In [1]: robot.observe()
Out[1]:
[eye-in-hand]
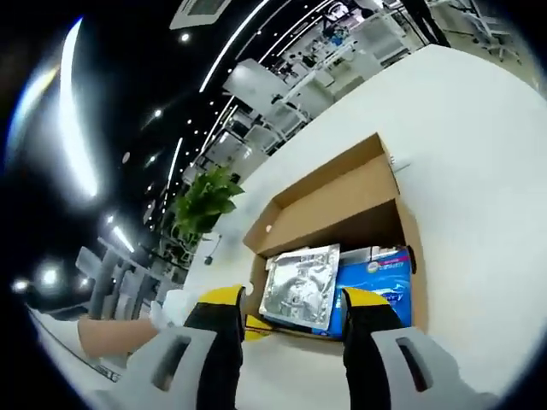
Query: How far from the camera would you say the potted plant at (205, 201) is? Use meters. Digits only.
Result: 0.647
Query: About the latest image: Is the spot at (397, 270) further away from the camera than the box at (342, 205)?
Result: no
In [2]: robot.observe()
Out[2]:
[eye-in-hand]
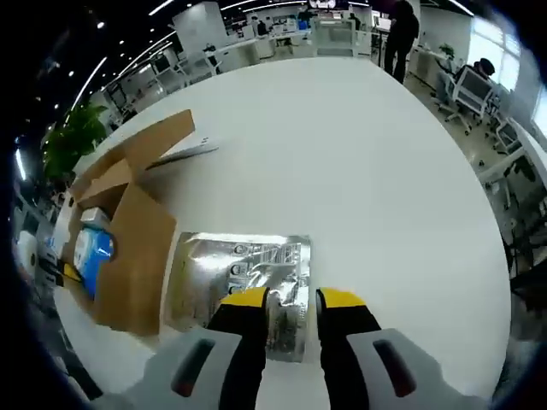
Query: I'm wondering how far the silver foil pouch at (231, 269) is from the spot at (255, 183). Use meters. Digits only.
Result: 0.116
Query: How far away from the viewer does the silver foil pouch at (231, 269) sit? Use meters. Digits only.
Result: 0.169
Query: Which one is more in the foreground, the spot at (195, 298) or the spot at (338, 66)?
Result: spot at (195, 298)
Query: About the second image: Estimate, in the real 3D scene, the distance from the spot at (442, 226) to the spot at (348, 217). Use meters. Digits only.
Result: 0.132
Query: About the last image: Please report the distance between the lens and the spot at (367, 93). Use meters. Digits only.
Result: 0.342
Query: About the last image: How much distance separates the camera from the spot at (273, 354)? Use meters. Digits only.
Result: 0.118
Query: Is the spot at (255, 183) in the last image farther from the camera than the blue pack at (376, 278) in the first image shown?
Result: yes
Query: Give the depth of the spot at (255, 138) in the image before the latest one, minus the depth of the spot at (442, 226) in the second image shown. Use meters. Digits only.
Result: 2.724
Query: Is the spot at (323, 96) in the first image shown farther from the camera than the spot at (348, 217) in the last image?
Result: yes
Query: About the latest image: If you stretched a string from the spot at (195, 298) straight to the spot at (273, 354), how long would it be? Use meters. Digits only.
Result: 0.097
